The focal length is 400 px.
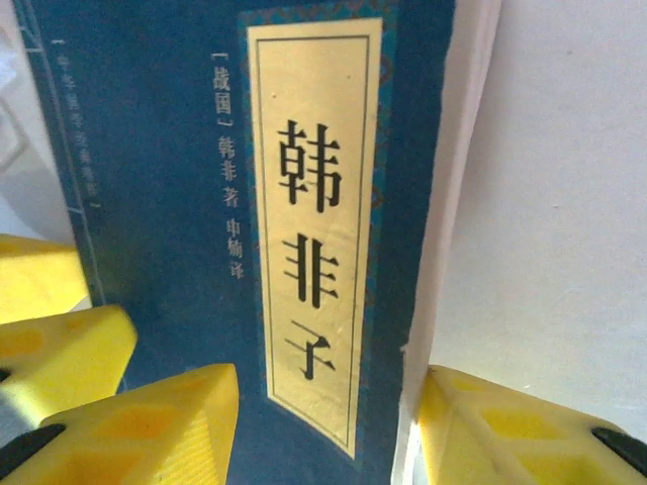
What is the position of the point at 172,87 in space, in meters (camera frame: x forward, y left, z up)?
(0.091, 0.034, 0.036)

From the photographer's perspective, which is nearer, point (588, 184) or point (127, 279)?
point (588, 184)

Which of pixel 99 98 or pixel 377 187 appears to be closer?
pixel 377 187

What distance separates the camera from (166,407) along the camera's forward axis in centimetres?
7.2

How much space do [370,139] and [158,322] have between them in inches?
3.75

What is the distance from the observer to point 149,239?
0.379ft

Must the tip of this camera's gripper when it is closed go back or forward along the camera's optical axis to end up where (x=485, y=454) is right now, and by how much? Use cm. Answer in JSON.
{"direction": "back", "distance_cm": 3.6}

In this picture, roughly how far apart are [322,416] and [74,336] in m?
0.069

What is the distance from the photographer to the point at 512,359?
87mm

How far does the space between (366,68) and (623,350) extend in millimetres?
72

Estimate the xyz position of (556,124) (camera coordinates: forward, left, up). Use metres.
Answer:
(0.067, -0.040, 0.020)

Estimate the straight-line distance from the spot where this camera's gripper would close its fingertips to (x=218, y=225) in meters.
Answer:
0.047

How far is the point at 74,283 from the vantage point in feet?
0.499

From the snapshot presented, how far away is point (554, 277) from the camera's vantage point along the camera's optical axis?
77 mm

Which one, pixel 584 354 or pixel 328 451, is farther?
pixel 328 451

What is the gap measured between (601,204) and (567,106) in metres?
0.018

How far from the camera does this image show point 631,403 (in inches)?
3.09

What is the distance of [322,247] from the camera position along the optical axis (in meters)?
0.084

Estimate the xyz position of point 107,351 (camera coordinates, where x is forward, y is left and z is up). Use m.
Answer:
(0.117, 0.063, -0.032)

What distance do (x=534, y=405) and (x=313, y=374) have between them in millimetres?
49

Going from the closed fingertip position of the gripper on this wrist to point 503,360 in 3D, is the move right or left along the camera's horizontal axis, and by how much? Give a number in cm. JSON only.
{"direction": "right", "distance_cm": 3.9}

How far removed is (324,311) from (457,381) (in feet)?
0.103

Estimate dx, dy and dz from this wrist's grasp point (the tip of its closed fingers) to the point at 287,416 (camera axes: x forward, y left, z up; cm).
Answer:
(1.7, 1.1, -1.5)

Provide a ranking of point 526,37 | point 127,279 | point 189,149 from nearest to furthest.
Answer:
point 526,37, point 189,149, point 127,279

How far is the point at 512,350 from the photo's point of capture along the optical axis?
8.6cm

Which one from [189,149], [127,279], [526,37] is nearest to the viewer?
[526,37]

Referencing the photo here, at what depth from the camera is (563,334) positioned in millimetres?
80
